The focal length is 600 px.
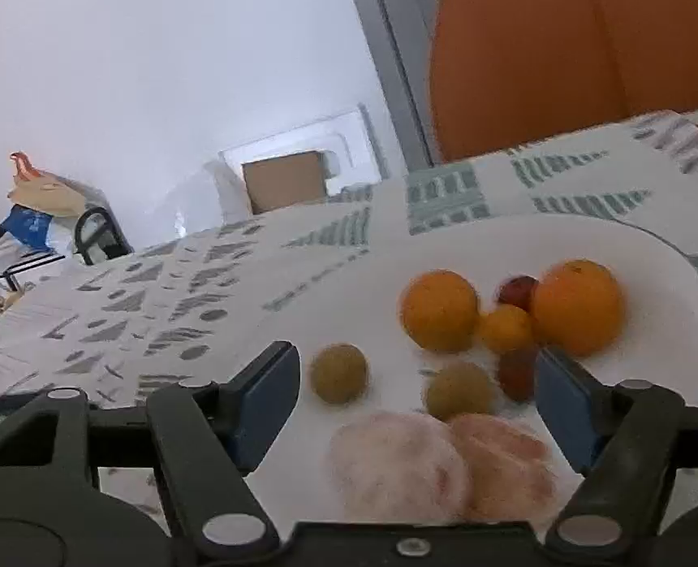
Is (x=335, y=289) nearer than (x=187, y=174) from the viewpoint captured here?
Yes

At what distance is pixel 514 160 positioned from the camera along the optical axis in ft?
1.516

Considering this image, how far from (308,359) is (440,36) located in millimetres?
506

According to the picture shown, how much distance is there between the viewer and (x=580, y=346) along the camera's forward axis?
238 mm

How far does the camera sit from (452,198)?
1.421 feet

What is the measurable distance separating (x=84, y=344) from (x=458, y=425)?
1.094 ft

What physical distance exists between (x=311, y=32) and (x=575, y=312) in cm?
155.2

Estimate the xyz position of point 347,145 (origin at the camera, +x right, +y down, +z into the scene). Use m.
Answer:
(-0.006, -0.397, 1.726)

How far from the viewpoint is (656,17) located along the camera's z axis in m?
0.626

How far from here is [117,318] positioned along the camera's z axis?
0.467 meters

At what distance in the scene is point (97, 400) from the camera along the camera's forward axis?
0.358 meters

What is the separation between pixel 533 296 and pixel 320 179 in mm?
1538

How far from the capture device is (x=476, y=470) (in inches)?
7.76

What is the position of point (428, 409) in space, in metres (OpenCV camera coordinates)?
(0.031, 0.051, 0.240)

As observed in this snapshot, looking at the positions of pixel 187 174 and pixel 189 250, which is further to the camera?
pixel 187 174

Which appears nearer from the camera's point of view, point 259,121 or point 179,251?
point 179,251

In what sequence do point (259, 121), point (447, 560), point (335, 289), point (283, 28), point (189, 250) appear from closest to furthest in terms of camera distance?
1. point (447, 560)
2. point (335, 289)
3. point (189, 250)
4. point (283, 28)
5. point (259, 121)

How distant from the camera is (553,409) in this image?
114 mm

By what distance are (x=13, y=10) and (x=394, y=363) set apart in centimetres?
201.2

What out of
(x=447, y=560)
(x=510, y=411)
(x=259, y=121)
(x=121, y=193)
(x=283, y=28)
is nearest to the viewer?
(x=447, y=560)

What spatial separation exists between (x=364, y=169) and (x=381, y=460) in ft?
5.228

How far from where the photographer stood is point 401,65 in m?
1.606

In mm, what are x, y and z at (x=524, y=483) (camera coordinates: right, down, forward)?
(54, 64, 179)
